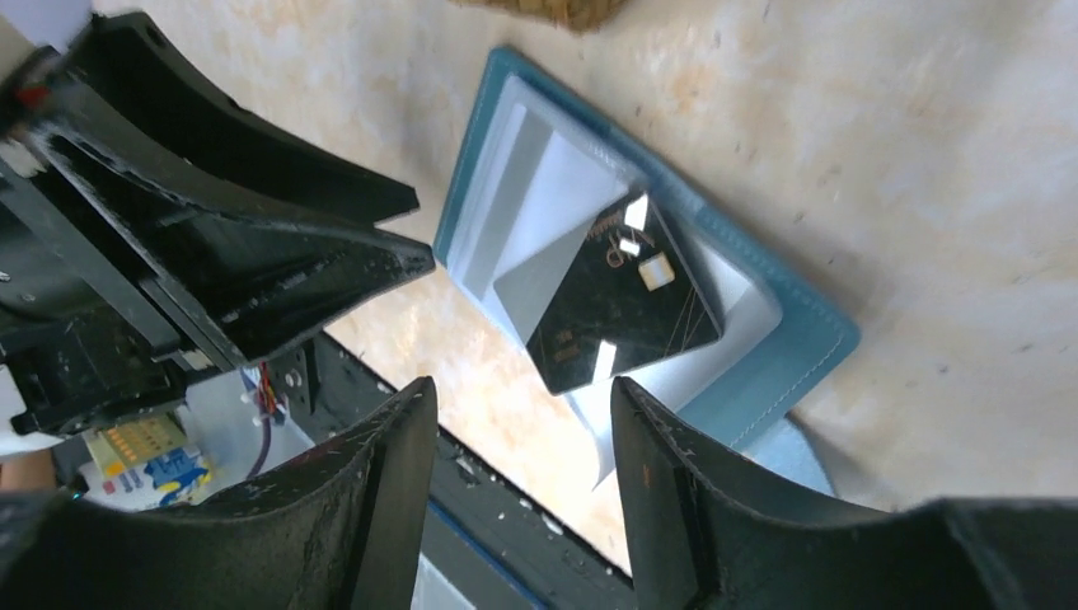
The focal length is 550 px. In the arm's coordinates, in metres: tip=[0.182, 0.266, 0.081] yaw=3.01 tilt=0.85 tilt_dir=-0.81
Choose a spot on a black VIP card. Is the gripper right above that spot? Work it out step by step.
Black VIP card: at (627, 317)
Spot straight below the gripper: (635, 324)
Offset right in the image ≈ -0.003 m
Offset up in the image ≈ 0.002 m
Image right, in the arm's axes = (cos(yaw), sin(yaw)) = (cos(3.01), sin(3.01)) = (-0.991, 0.131)
Image up, in the arm's axes = (-sin(yaw), cos(yaw)) = (-0.131, -0.991)
Move = offset right × image right + offset up × image up = -0.003 × (-0.991, 0.131) + 0.002 × (-0.131, -0.991) = (0.003, -0.002) m
Target = tip + move = (0.182, 0.266) + (0.003, -0.002) = (0.185, 0.264) m
Distance to move = √(0.003² + (-0.002)²) = 0.004 m
Lined up (within 0.02 m)? 0.004 < 0.02, so yes
